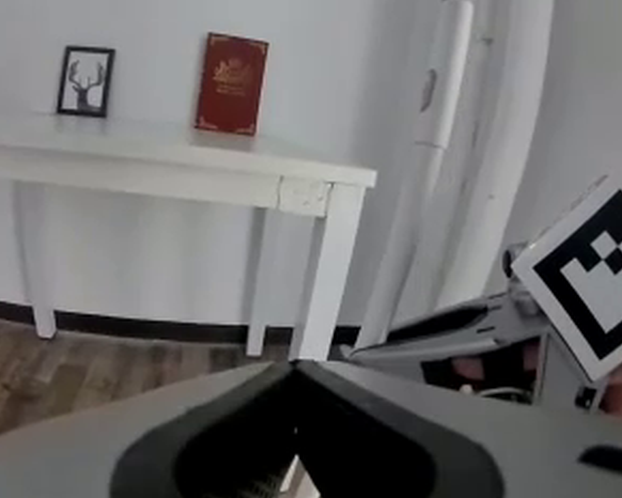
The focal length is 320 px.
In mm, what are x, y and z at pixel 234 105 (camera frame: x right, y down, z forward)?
(-211, -394, 817)

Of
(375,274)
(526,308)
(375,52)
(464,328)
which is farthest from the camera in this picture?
(375,274)

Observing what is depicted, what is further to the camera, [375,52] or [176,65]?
[375,52]

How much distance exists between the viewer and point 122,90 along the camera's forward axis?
74.5cm

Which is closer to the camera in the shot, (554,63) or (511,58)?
(511,58)

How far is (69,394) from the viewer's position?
75.2cm

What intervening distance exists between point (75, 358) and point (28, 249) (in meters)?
0.377

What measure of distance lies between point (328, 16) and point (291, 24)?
118 mm

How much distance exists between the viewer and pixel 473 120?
663 mm

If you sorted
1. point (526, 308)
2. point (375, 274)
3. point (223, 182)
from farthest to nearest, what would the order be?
1. point (375, 274)
2. point (223, 182)
3. point (526, 308)

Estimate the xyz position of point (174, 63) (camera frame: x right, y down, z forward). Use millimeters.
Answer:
(-379, -511, 754)

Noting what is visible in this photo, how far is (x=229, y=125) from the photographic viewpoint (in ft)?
2.736

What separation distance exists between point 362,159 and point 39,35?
106.8 centimetres

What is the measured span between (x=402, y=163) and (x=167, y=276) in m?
0.866

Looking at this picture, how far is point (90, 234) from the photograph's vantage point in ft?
2.838

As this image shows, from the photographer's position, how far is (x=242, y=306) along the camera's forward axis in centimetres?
109.4

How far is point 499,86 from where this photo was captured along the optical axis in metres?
0.578

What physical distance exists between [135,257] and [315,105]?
73.1 centimetres

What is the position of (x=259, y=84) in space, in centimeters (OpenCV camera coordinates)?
(-14.0, -45.6, 81.4)

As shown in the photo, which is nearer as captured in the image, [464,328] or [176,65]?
[464,328]

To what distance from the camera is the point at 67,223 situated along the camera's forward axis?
0.832m

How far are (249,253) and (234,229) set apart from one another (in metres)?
0.094

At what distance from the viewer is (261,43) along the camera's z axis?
0.770 m
